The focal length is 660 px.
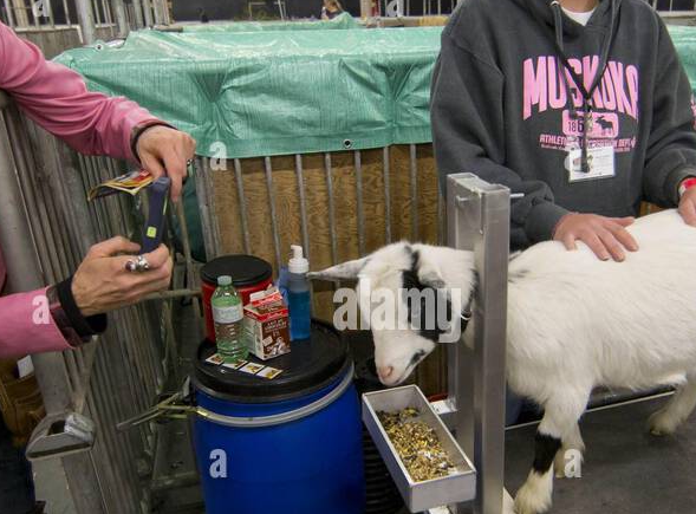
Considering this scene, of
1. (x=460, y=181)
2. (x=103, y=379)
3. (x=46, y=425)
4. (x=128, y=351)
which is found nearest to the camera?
(x=460, y=181)

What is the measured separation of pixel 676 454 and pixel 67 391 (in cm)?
165

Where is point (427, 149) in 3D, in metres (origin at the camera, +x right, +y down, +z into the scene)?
(0.35, -0.44, 2.93)

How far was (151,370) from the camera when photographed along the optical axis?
9.97 feet

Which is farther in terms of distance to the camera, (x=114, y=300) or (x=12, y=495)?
(x=12, y=495)

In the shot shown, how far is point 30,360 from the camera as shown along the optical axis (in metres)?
1.61

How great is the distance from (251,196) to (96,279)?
1.60 meters

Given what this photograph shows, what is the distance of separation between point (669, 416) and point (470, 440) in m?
0.94

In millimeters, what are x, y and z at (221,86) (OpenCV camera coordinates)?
(-465, -614, 2670)

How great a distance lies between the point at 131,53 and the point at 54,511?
6.49ft

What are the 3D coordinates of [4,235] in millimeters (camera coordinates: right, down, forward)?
(-683, -28, 1397)

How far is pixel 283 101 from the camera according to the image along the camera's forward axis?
8.88 ft

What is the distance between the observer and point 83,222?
6.64 feet

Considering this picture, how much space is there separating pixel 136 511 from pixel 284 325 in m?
0.98

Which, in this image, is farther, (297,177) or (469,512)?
(297,177)

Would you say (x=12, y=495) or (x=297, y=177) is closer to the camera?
(x=12, y=495)

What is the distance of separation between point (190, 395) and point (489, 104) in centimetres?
137

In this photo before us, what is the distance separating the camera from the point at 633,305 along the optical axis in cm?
149

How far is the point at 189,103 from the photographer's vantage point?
2668 mm

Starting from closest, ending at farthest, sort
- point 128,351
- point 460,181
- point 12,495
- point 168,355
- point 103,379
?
1. point 460,181
2. point 12,495
3. point 103,379
4. point 128,351
5. point 168,355

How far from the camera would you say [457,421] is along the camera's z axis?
1390 millimetres

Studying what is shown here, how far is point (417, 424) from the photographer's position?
1.47 m

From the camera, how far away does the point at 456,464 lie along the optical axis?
1274 millimetres
